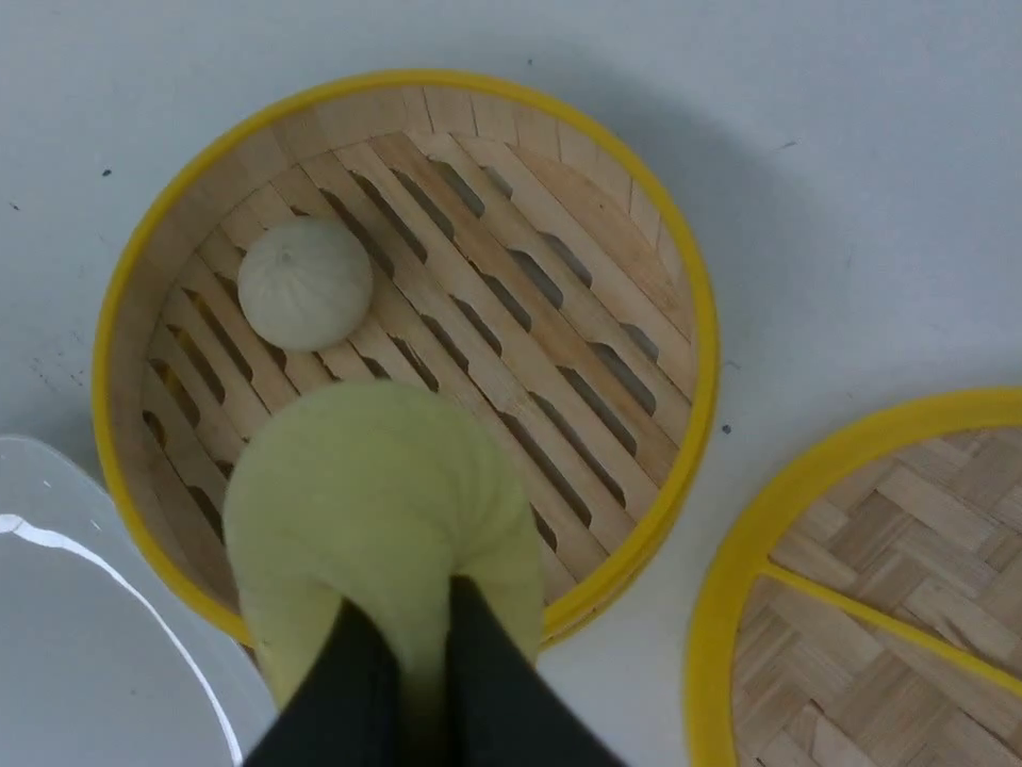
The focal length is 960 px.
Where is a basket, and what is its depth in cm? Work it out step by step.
Location: (542, 312)
Edge pixels: (93, 360), (715, 353)
Span in the image = sqrt((715 - 93)^2 + (360 - 353)^2) = 622 px
Physical span: about 22.1 cm
Distance from the camera = focal length * physical span / span in the image = 960 * 22.1 / 622 = 34.1 cm
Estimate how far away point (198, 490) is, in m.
0.378
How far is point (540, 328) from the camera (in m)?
0.368
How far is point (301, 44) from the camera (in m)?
0.467
